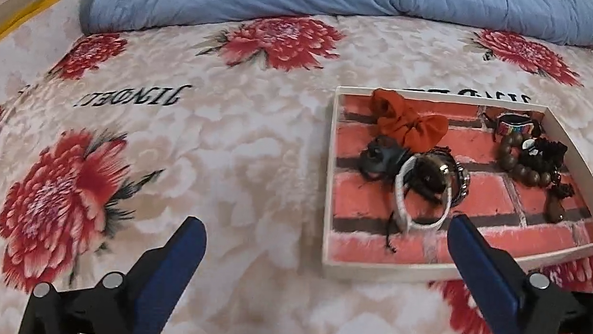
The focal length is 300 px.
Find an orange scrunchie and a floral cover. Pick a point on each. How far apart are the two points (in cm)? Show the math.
Orange scrunchie: at (416, 133), depth ≈ 31.1 cm
Floral cover: at (148, 128), depth ≈ 36.4 cm
Offset in the image plane ≈ 34.8 cm
Depth offset = 36.4 - 31.1 = 5.3 cm
Total distance = √(offset in the image plane² + depth offset²) = √(34.8² + 5.3²) = 35.2 cm
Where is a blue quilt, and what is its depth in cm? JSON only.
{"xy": [557, 7], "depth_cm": 60.3}
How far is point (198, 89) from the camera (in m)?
0.441
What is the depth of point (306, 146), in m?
0.336
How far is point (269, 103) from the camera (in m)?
0.404
